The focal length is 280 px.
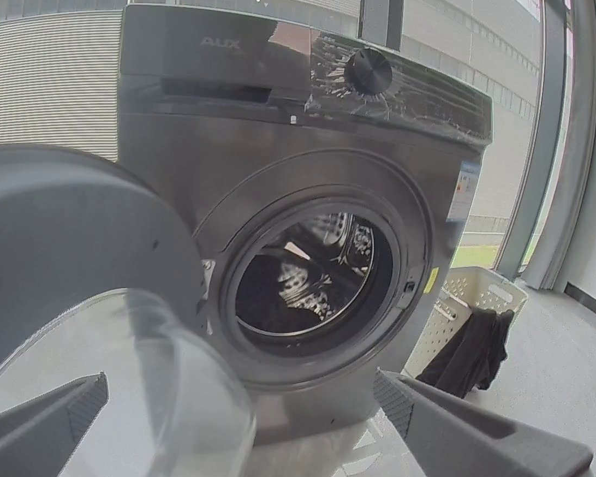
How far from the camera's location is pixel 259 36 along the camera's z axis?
10.71 inches

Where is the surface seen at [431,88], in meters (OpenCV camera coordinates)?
(0.206, -0.217, 0.383)

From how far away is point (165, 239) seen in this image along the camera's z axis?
0.204 metres

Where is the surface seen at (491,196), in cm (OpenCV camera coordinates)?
(118.3, -24.5, 159.4)

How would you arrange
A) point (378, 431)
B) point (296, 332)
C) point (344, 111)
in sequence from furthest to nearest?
point (378, 431)
point (296, 332)
point (344, 111)

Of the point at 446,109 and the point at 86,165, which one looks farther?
the point at 446,109

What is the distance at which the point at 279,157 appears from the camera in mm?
338

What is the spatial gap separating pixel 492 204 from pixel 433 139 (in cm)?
157.5

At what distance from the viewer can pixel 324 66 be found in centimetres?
31.0

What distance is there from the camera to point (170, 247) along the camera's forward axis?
0.707 feet

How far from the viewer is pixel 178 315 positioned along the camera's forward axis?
0.258 metres

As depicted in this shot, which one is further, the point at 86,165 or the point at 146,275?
the point at 146,275

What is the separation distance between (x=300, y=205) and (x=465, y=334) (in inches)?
26.00

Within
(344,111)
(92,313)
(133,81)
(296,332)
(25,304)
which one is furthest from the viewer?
(296,332)

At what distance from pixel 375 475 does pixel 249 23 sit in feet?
3.025

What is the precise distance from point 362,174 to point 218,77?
0.767ft

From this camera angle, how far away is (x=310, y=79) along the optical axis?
0.306 m

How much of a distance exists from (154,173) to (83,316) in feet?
0.671

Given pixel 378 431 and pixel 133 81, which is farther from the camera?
pixel 378 431

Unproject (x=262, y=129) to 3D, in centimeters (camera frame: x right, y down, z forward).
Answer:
(-3.8, -12.6, 31.5)

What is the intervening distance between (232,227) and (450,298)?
0.713 metres

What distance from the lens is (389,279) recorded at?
51.7cm

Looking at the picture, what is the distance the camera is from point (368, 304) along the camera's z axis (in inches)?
22.09
